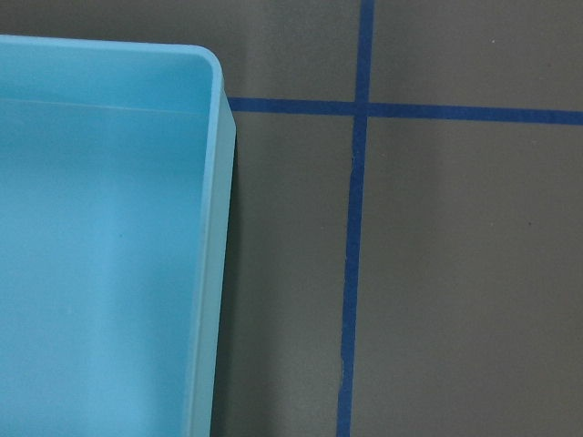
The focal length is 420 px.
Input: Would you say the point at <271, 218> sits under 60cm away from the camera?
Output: yes
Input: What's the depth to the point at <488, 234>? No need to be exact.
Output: around 31cm
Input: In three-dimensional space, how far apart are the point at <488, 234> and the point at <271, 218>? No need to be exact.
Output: around 16cm
